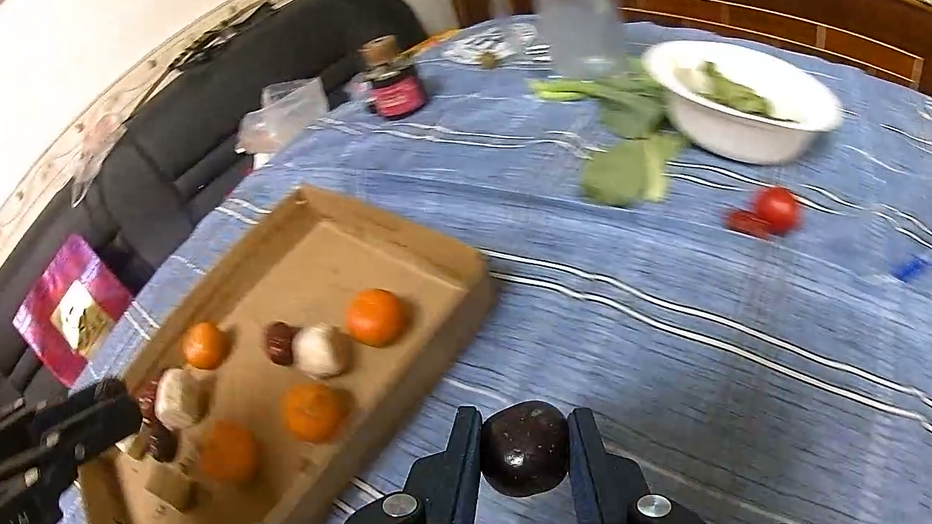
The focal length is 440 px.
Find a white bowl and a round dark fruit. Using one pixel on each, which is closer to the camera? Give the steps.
White bowl: pixel (755, 139), depth ≈ 25.3 cm
Round dark fruit: pixel (526, 436), depth ≈ 11.4 cm
Comparison: 11.4 < 25.3
Answer: round dark fruit
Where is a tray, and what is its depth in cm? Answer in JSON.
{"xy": [322, 247], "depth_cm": 32.2}
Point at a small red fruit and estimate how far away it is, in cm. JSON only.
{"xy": [776, 204], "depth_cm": 23.0}
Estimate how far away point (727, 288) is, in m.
0.226
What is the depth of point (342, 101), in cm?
98.5
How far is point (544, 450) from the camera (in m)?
0.112
